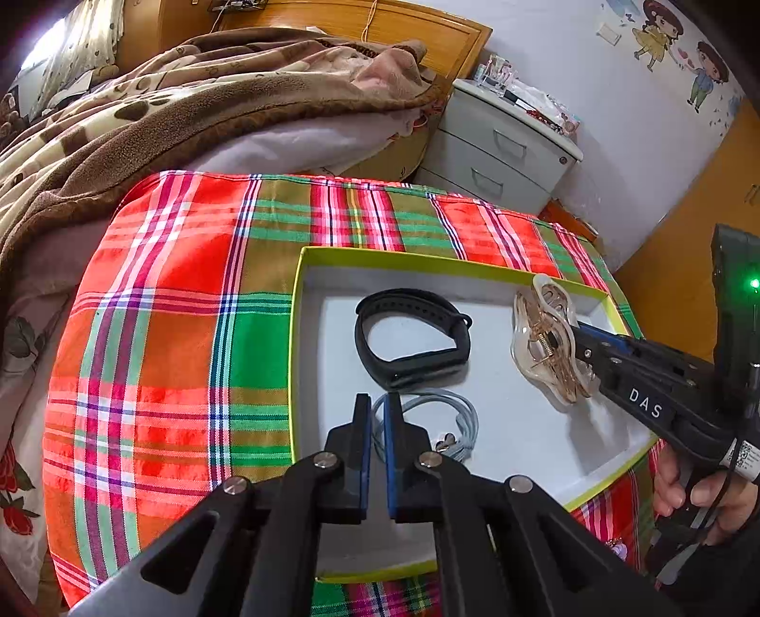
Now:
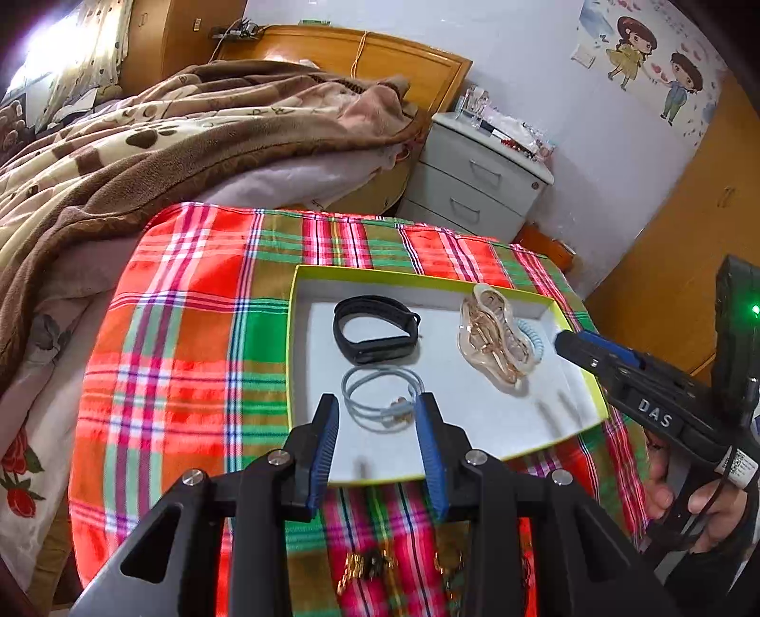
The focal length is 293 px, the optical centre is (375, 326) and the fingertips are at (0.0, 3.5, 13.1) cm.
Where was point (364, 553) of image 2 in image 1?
out of view
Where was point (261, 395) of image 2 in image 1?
[257, 437]
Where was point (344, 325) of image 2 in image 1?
[369, 329]
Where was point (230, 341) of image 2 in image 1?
[212, 358]
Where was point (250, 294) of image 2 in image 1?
[239, 288]
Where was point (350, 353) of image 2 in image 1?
[380, 374]
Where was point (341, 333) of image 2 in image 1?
[366, 342]
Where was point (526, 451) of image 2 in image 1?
[583, 496]
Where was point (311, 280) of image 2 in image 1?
[323, 266]
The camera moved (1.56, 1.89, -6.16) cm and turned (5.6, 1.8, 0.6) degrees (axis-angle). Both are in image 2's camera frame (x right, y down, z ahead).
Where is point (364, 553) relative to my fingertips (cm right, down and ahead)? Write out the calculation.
Same point in image 1: out of view, so can't triangulate
Estimated depth ~ 12.9 cm
Right of the camera ~ -0.7 cm
Down from the camera ~ 12.9 cm
Offset = (right, down, depth) - fingertips = (-0.7, 12.9, 12.9) - (0.0, 3.5, 13.1) = (-0.7, 9.4, -0.2) cm
Between the fingers? no
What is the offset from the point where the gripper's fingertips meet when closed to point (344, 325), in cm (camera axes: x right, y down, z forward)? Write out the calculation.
Same point in image 1: (369, 329)
Lens distortion: small
Without the rotation = (369, 329) rotated by (-5.6, -1.8, -0.6) degrees = (360, 358)
Shift in y = 358 - 325 = 33 px
Pixels from centre = 358 - 326 = 32 px
Depth = (focal length * move down - pixels from centre * move ahead) / shift = (293 * 1.89 - 32 * (-6.16)) / 33 = (553.77 - (-197.12)) / 33 = 750.89 / 33 = 22.8 cm
Right of the camera = (x - centre x) * depth / focal length = (344 - 375) * 22.8 / 293 = -2.4 cm
Down from the camera = (y - centre y) * depth / focal length = (325 - 326) * 22.8 / 293 = -0.1 cm
Offset = (right, down, depth) - fingertips = (-2.4, -0.1, 22.8) - (0.0, 3.5, 13.1) = (-2.4, -3.6, 9.7) cm
Between the fingers? no
